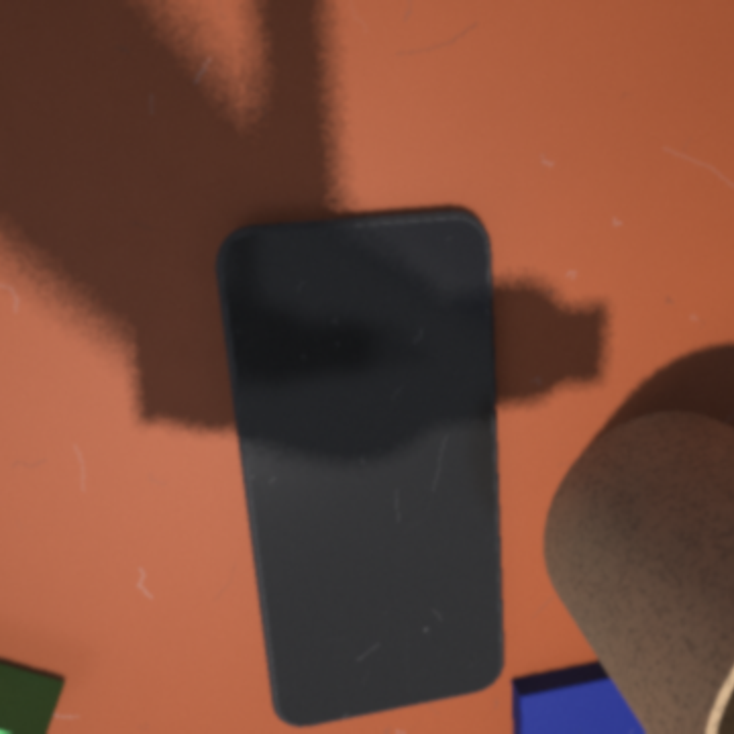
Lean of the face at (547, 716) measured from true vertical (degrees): 90
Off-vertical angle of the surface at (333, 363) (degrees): 90
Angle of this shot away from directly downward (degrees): 17
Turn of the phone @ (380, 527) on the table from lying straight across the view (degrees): 86
